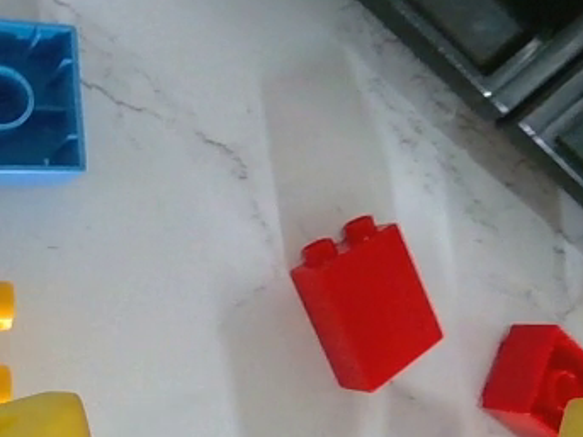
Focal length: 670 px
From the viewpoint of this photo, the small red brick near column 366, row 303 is 18.4 centimetres away.
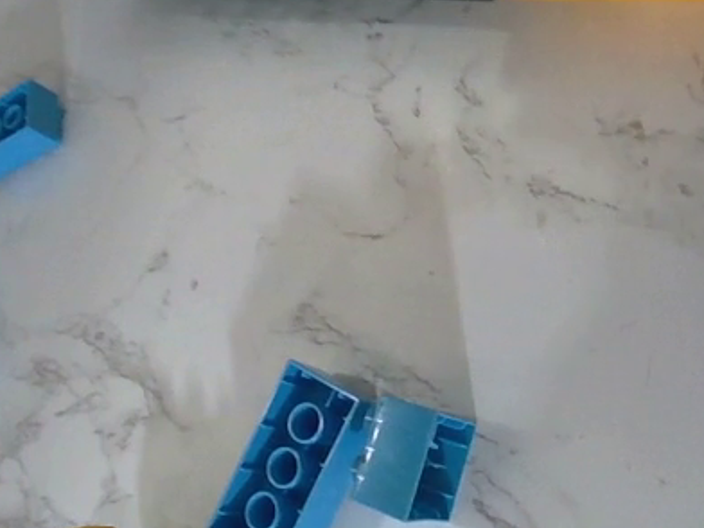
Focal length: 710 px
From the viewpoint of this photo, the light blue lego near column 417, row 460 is 19.3 centimetres away.
